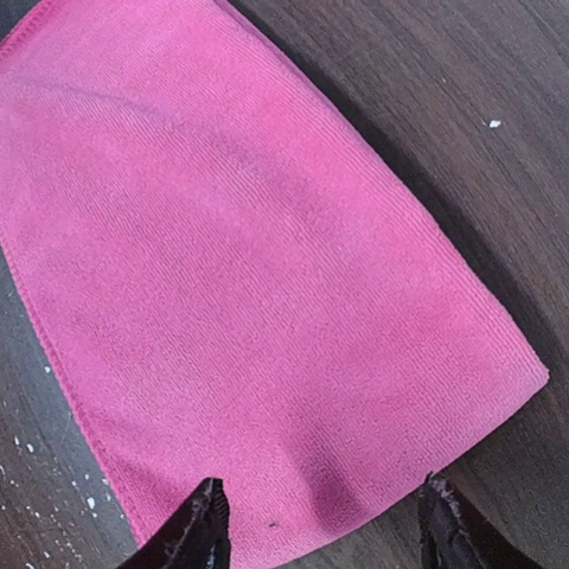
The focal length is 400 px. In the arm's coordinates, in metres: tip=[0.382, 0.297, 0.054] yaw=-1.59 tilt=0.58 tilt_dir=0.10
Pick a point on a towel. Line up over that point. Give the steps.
Towel: at (242, 273)
Where the gripper would land: (329, 472)
Offset right in the picture ≈ -0.027 m
Offset up in the picture ≈ 0.062 m
Picture right, in the arm's axes = (cos(yaw), sin(yaw)) = (cos(-1.59), sin(-1.59)) = (-0.019, -1.000)
Picture up, in the arm's axes = (-sin(yaw), cos(yaw)) = (1.000, -0.019)
Move = offset right * picture right + offset up * picture up = -0.027 * (-0.019, -1.000) + 0.062 * (1.000, -0.019) = (0.063, 0.026) m
New position = tip + move = (0.382, 0.297) + (0.063, 0.026) = (0.445, 0.323) m
Distance to move = sqrt(0.063^2 + 0.026^2) = 0.068 m
Lined up before moving (within 0.02 m)? 0.068 >= 0.02, so no
